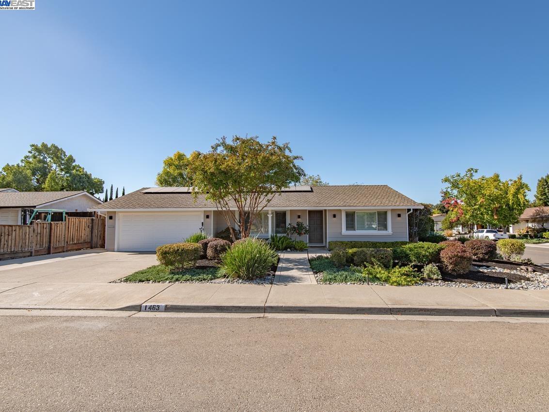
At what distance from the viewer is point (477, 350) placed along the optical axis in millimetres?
4090

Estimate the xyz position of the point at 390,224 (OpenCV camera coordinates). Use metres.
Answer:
(6.60, 1.04, 16.16)

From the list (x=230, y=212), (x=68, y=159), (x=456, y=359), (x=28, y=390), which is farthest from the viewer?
(x=68, y=159)

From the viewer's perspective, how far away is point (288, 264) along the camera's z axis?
11.3m

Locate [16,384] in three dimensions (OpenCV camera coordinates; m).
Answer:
(-2.86, 1.98, 3.34)

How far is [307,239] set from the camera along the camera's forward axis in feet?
56.9

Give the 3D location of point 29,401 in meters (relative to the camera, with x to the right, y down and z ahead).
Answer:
(-2.44, 1.95, 3.00)

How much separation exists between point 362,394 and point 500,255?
13.1 m

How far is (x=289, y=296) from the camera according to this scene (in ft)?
22.3

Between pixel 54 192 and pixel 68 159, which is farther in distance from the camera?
pixel 68 159

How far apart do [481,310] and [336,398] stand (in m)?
4.55

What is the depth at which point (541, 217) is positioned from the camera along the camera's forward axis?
34980mm

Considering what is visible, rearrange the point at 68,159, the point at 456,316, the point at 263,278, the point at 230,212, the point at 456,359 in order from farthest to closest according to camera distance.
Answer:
the point at 68,159, the point at 230,212, the point at 263,278, the point at 456,316, the point at 456,359

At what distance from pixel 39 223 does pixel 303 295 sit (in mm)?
15197

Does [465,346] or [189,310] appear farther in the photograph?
[189,310]

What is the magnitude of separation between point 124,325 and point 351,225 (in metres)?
13.5

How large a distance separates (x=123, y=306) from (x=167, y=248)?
10.4 ft

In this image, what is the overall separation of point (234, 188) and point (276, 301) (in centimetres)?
611

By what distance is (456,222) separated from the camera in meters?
35.2

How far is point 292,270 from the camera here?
394 inches

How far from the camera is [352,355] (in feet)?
13.1

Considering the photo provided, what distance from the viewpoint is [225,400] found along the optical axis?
117 inches

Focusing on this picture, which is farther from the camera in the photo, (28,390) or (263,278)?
(263,278)
